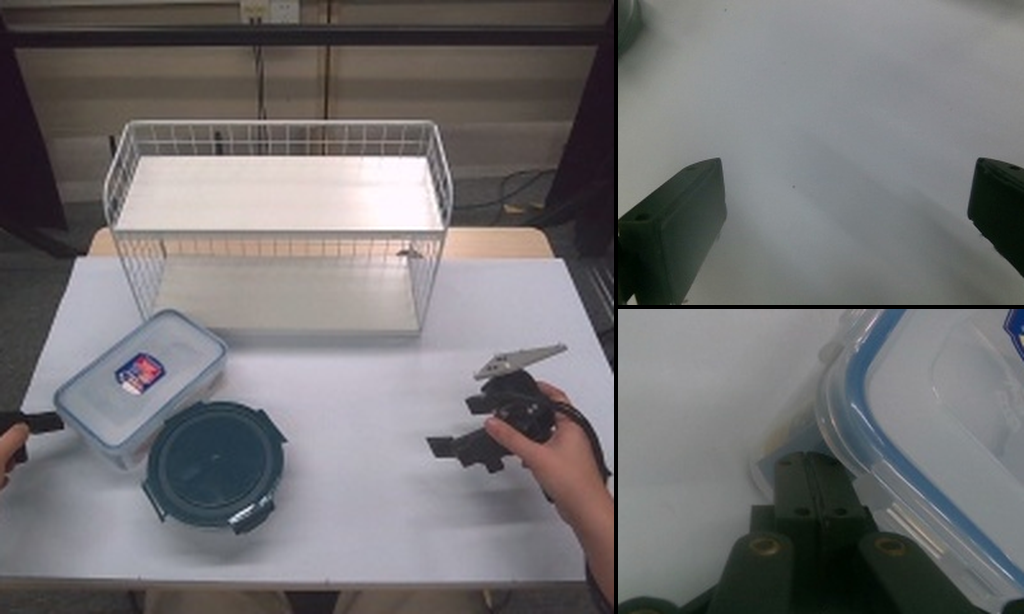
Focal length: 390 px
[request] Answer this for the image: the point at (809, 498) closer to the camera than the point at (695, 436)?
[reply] yes
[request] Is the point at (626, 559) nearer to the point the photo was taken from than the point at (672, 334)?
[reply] yes
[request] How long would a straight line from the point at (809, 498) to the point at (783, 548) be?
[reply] around 0.8 inches
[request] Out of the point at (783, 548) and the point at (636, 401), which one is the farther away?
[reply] the point at (636, 401)
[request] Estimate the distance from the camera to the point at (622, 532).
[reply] around 4.7 inches
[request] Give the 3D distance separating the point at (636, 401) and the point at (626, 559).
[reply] around 2.1 inches
